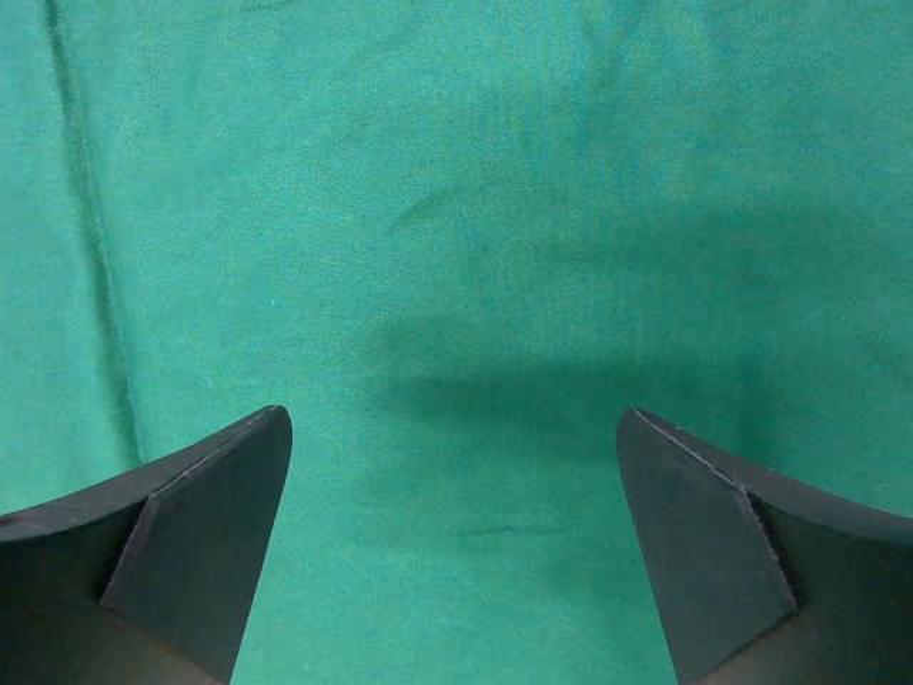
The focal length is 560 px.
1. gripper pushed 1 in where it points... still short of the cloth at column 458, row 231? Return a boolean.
true
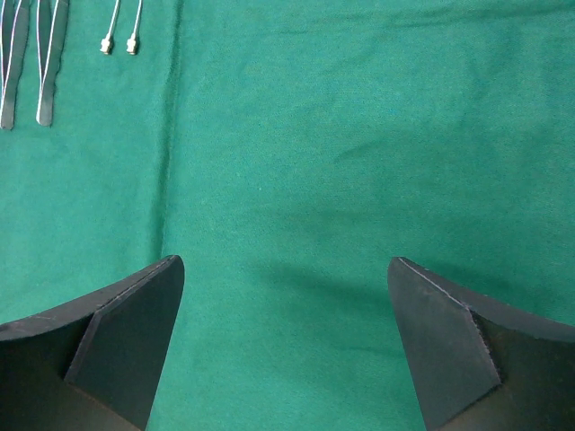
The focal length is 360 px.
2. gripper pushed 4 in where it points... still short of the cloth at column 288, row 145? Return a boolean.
false
